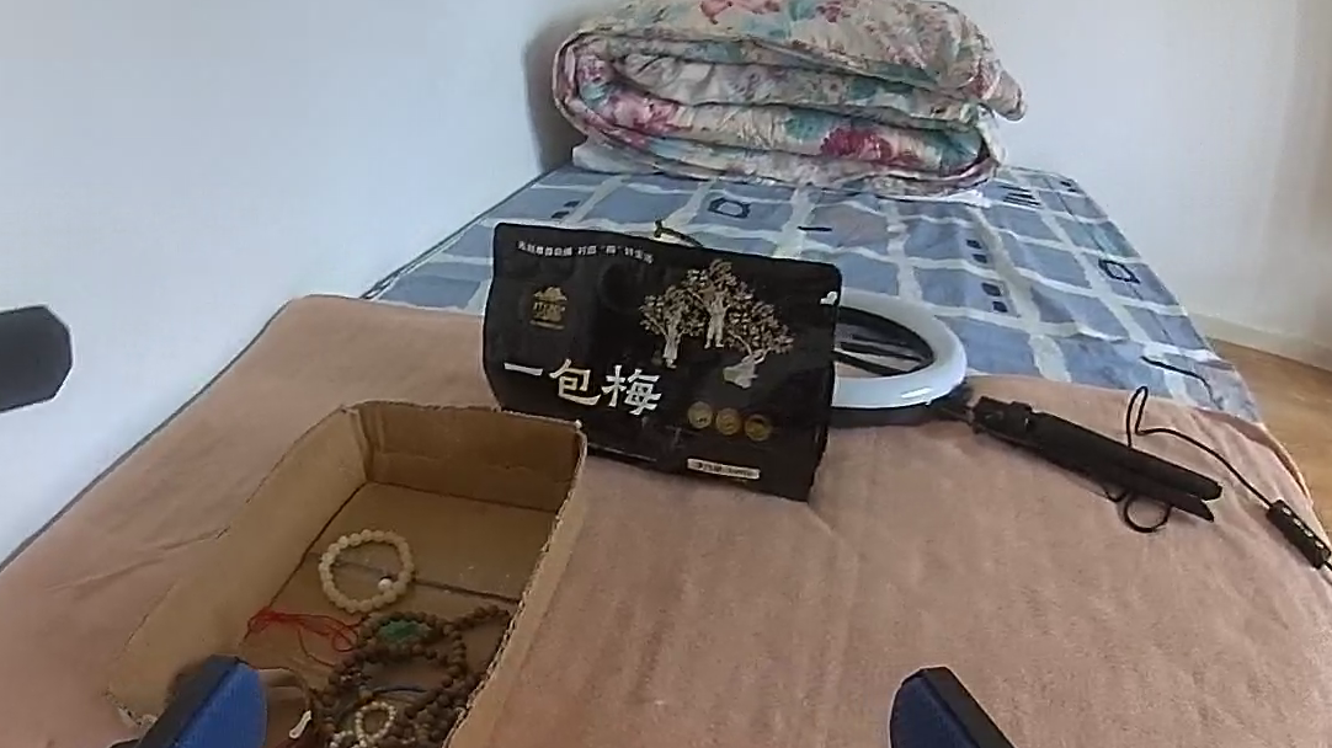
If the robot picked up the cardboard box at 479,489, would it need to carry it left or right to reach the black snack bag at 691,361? Right
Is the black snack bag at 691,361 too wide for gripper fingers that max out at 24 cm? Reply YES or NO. NO
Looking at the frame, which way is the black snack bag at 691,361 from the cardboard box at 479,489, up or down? Up
